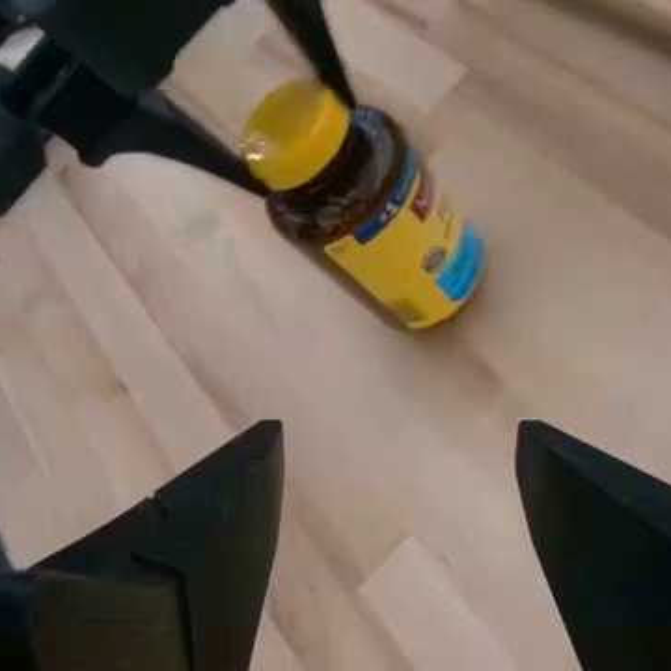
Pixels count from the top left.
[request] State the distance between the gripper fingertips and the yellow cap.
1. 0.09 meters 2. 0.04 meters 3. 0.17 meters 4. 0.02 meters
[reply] 3
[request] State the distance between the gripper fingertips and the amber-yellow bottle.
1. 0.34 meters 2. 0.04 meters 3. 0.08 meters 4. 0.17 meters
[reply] 4
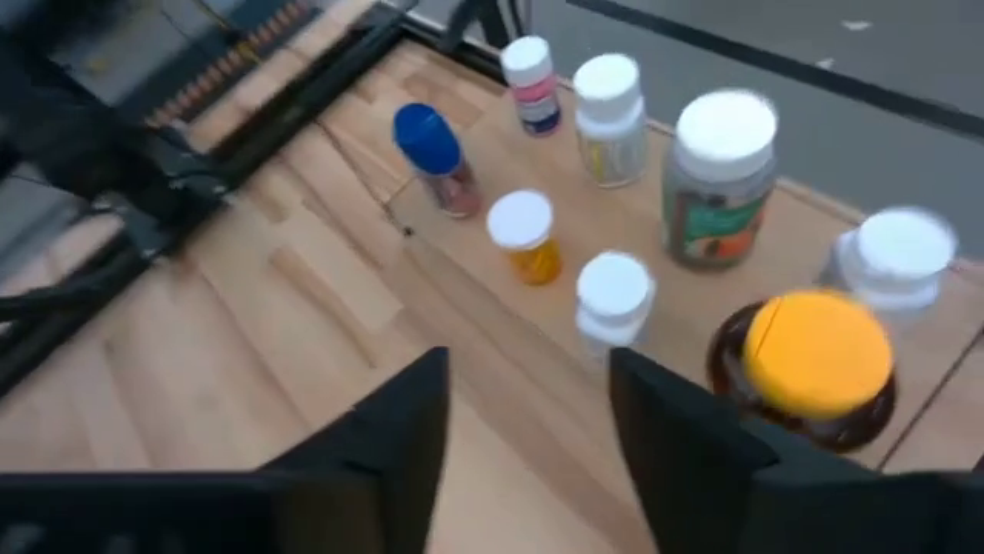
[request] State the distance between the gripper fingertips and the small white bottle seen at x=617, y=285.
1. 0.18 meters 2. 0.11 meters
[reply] 1
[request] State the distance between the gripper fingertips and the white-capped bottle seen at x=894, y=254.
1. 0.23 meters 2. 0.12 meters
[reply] 1
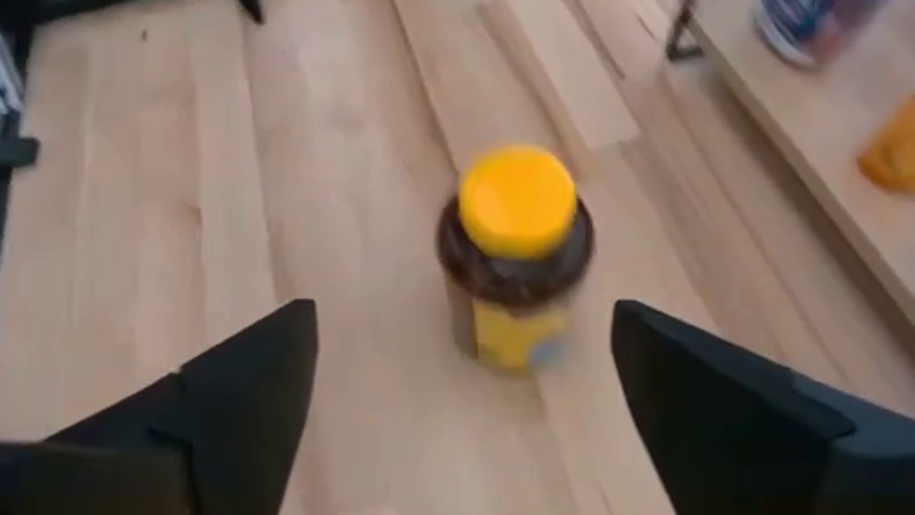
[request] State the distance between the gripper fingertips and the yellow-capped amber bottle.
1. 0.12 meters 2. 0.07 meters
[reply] 1
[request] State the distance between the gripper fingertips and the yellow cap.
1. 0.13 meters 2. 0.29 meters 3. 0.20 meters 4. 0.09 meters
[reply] 1
